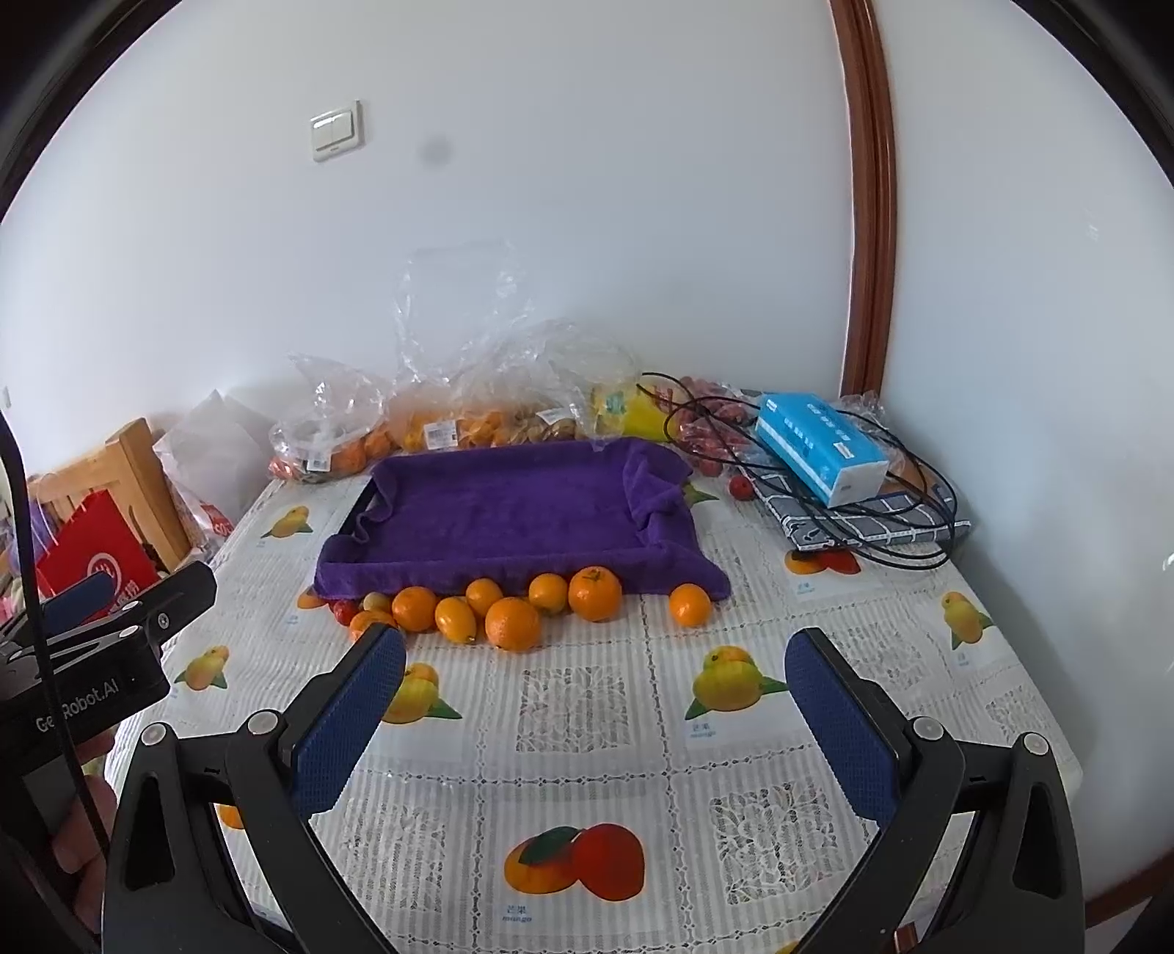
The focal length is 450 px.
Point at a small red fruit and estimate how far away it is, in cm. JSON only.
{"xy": [739, 485], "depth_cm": 47.7}
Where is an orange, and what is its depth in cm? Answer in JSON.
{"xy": [593, 594], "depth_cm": 34.6}
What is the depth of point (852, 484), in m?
0.421
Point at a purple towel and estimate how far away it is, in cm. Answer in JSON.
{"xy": [507, 514], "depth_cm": 47.9}
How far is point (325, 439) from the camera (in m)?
0.511
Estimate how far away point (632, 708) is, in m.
0.292
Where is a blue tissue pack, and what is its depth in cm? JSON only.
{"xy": [821, 445], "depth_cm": 43.2}
